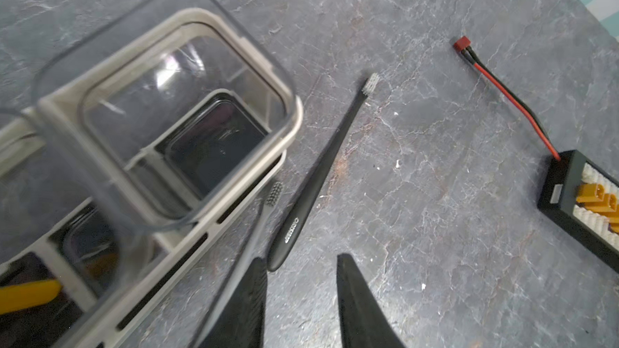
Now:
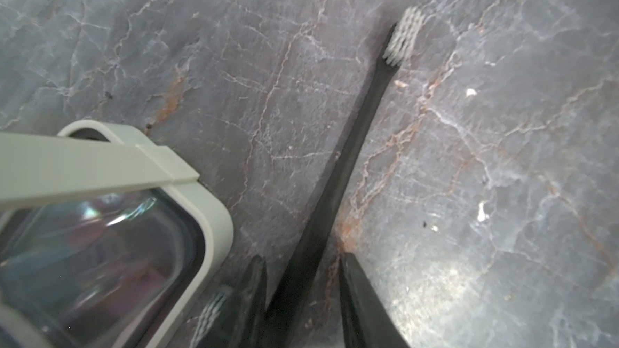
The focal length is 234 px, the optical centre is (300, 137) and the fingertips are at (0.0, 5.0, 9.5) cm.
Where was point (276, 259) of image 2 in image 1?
[305, 174]
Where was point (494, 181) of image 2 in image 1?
[403, 152]
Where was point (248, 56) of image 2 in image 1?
[299, 77]
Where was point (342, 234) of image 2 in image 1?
[337, 166]
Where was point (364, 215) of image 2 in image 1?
[348, 159]
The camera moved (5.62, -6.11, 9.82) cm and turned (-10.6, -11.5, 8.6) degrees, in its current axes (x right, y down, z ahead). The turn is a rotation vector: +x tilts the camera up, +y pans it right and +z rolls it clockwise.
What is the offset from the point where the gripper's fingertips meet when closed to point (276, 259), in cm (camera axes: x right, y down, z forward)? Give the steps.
In image 1: (305, 174)
Lens distortion: small
With the camera's turn undone = (305, 174) rotated by (10.6, 11.5, -8.6) degrees = (355, 126)
Shift in y = 126 - 259 = -133 px
Pixels from centre = 126 - 137 = -11 px
Depth = (focal length · move down - pixels from centre · move ahead) / shift = (234 · (-6.11) - (-11) · 9.82) / (-133) = (-1429.74 - (-108.02)) / (-133) = -1321.72 / (-133) = 9.9 cm
Right of the camera ≈ -1.0 cm
Down from the camera ≈ 4.9 cm
Offset = (right, down, depth) - fingertips = (-1.0, 4.9, 9.9) - (0.0, 5.0, 9.5) = (-1.0, -0.1, 0.4) cm
If I closed now, would that point be between the fingertips? yes
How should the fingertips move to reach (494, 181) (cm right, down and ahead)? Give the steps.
In image 1: (403, 152)
Lens distortion: small
With the camera's turn undone = (403, 152) rotated by (10.6, 11.5, -8.6) degrees = (465, 86)
Shift in y = 86 - 181 = -95 px
Pixels from centre = 86 - 137 = -51 px
Depth = (focal length · move down - pixels from centre · move ahead) / shift = (234 · (-6.11) - (-51) · 9.82) / (-95) = (-1429.74 - (-500.82)) / (-95) = -928.92 / (-95) = 9.8 cm
Right of the camera = (x - centre x) · depth / focal length = (494 - 300) · 9.8 / 234 = 8.1 cm
Down from the camera = (y - centre y) · depth / focal length = (181 - 137) · 9.8 / 234 = 1.8 cm
Offset = (right, down, depth) - fingertips = (8.1, 1.8, 9.8) - (0.0, 5.0, 9.5) = (8.1, -3.2, 0.3) cm
If I closed now, would that point be between the fingertips? no
